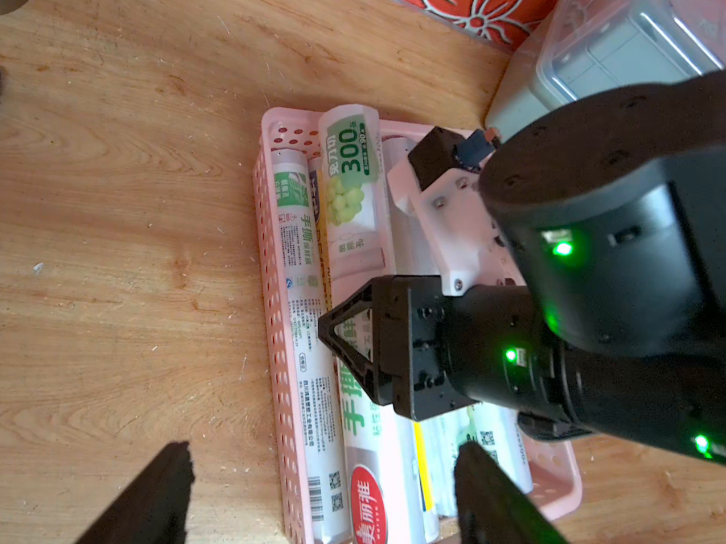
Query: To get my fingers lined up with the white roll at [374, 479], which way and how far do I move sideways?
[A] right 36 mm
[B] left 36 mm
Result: [A] right 36 mm
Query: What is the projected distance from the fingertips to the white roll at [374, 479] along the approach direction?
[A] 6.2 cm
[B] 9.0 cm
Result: [B] 9.0 cm
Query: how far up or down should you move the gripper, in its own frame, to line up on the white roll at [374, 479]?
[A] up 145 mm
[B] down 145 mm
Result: [B] down 145 mm
